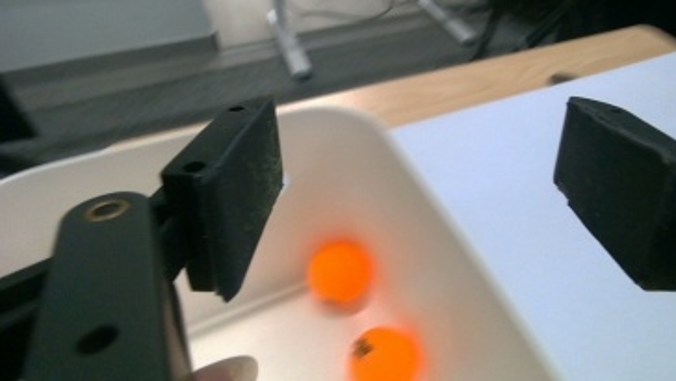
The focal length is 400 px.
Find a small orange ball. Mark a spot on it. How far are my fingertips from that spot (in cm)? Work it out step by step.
Where the fingertips would meet: at (411, 140), depth ≈ 10.8 cm
Small orange ball: at (340, 264), depth ≈ 27.4 cm
Forward = object depth - fingertip depth = 27.4 - 10.8 = 16.6 cm
Right of the fingertips ≈ -4.0 cm
Down from the fingertips ≈ 7.7 cm
Total distance = √(forward² + right² + down²) = √(16.6² + (-4.0)² + 7.7²) = 18.7 cm
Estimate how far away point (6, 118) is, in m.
0.975
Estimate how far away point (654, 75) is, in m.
0.531
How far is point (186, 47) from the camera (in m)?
1.567
